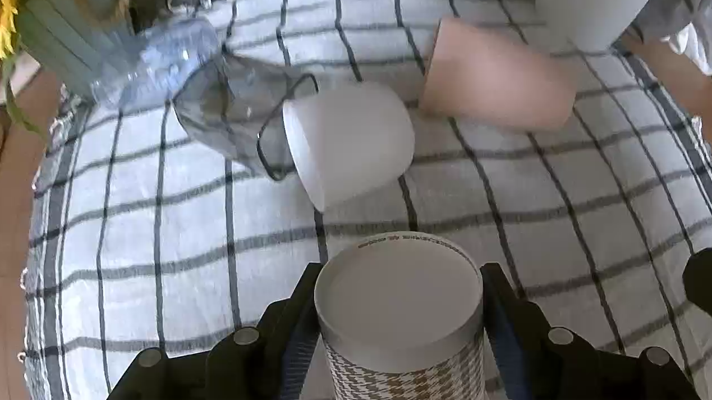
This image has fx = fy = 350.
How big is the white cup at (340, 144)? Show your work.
True span ≈ 7.7 cm
Edges: (293, 160), (411, 122)
Span in the image = √((411 − 293)² + (160 − 122)²) = 124 px
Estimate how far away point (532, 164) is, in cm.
24.7
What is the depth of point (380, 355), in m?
0.083
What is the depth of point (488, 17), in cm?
33.5
